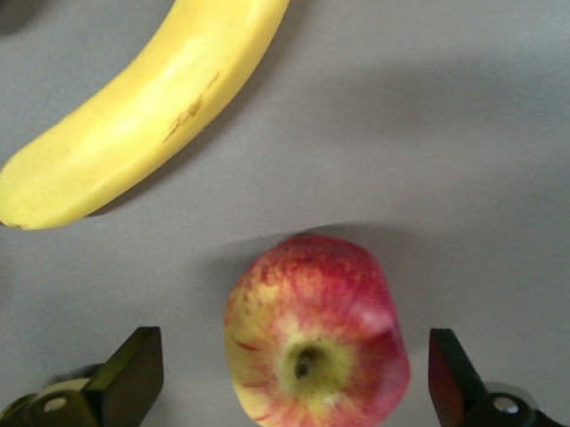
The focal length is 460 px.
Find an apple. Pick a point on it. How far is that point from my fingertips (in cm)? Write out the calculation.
Where the fingertips would meet: at (295, 354), depth ≈ 16.4 cm
Apple: at (316, 338), depth ≈ 15.1 cm
Ahead = object depth - fingertip depth = 15.1 - 16.4 = -1.3 cm
Right of the fingertips ≈ 0.8 cm
Down from the fingertips ≈ -1.0 cm
Total distance = √(ahead² + right² + down²) = √((-1.3)² + 0.8² + (-1.0)²) = 1.8 cm
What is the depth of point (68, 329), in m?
0.22
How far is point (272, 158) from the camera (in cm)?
20.5
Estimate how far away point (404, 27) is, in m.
0.19
